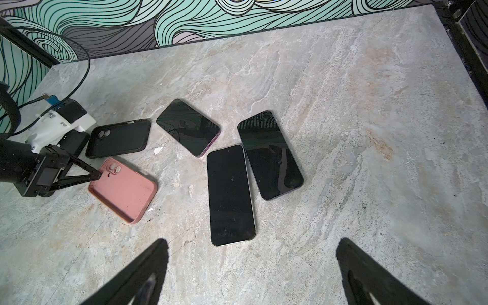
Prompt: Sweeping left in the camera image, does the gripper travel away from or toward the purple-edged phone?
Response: Toward.

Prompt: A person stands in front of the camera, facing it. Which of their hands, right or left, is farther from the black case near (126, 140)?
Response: Left.

